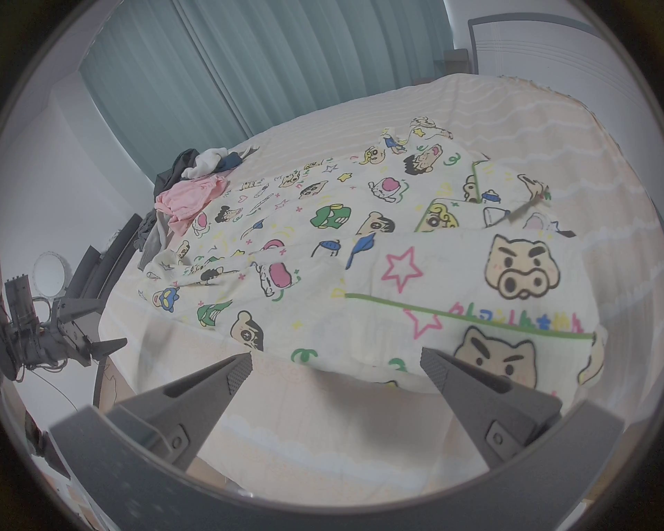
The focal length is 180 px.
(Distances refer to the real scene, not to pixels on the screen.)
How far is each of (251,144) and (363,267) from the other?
109.1 centimetres

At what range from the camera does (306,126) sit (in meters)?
0.64

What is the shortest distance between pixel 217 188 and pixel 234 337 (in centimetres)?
48.1

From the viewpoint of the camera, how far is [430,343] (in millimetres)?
92

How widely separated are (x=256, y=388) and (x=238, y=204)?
34.1 cm

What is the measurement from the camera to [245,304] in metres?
0.15

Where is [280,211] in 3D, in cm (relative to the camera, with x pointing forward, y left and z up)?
(24.7, 7.5, 7.9)

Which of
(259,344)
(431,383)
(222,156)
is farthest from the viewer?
(222,156)

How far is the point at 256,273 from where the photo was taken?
0.18 m

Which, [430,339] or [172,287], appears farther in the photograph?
[172,287]

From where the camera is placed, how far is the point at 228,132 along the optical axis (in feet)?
3.94

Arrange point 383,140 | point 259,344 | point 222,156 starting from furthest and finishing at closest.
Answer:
point 222,156, point 383,140, point 259,344

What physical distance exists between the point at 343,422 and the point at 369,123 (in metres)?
0.60

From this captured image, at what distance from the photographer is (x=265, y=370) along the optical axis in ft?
0.44

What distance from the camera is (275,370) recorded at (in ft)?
0.43

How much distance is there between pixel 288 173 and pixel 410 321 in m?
0.34

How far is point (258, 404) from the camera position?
117 mm

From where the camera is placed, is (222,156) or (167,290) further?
(222,156)

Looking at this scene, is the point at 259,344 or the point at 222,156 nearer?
the point at 259,344

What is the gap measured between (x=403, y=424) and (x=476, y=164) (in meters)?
0.25

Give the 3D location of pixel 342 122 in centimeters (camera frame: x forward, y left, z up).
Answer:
(49.8, -3.4, 47.7)

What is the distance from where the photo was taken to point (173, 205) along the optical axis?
0.41m

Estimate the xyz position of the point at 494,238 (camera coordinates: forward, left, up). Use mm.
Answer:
(88, -102, 17)
